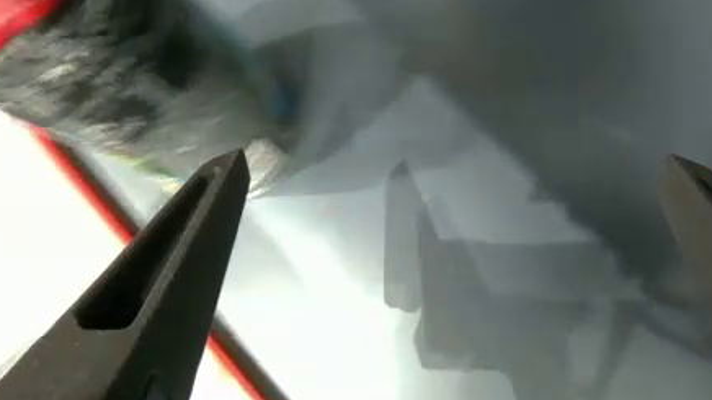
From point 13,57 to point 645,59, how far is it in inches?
9.98

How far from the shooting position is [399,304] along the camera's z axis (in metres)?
0.24

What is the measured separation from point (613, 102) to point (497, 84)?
5.7 cm

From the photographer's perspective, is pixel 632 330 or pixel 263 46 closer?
pixel 632 330

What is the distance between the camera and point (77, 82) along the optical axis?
0.14 m

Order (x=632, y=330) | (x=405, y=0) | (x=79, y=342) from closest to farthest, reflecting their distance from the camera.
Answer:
(x=79, y=342) < (x=632, y=330) < (x=405, y=0)

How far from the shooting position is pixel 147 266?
0.316 ft

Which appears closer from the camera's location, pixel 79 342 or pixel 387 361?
pixel 79 342

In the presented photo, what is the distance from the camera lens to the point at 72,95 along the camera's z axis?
0.14 m

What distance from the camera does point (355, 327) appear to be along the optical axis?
9.38 inches

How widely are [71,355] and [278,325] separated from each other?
0.553 feet

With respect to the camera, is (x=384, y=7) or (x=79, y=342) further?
(x=384, y=7)

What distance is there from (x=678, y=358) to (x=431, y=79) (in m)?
0.17

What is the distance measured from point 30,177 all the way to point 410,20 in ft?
0.66

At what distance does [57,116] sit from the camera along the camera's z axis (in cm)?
14.5

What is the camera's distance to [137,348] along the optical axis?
79 mm

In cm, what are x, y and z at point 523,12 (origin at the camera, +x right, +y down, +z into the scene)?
(8.5, -9.5, 26.0)

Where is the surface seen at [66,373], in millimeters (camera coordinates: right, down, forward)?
(-37, 23, 75)

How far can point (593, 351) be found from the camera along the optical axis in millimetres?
224

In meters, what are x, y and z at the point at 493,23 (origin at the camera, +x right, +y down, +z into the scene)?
(0.070, -0.089, 0.261)

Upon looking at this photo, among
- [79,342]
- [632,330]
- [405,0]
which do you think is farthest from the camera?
[405,0]

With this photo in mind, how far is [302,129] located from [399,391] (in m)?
0.13

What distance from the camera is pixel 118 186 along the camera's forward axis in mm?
267
